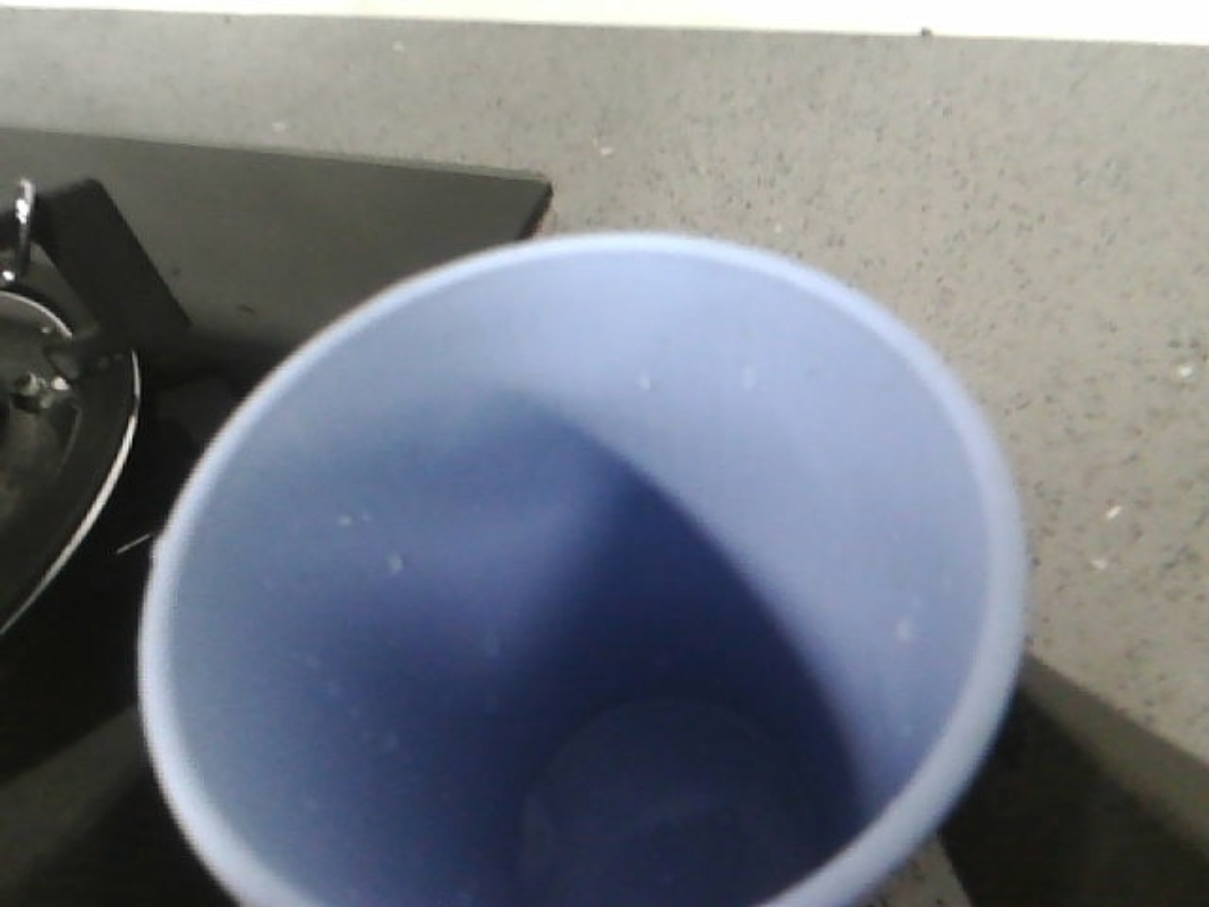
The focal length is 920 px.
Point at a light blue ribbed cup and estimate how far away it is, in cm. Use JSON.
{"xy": [594, 581], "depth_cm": 14.7}
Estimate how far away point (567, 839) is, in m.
0.170
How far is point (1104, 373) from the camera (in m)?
0.224
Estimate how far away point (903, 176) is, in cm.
28.1
